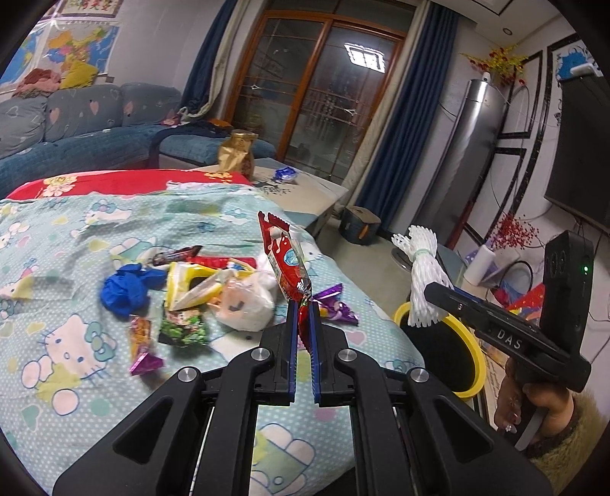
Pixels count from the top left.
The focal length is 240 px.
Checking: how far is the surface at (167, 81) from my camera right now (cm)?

approximately 213.4 centimeters

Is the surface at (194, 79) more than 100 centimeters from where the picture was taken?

yep

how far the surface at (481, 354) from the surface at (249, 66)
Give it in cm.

approximately 314.8 centimeters

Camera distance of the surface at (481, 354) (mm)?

approximately 390 millimeters

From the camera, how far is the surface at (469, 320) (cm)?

approximately 13.9 centimeters

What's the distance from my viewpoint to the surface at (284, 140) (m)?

approximately 2.351 meters

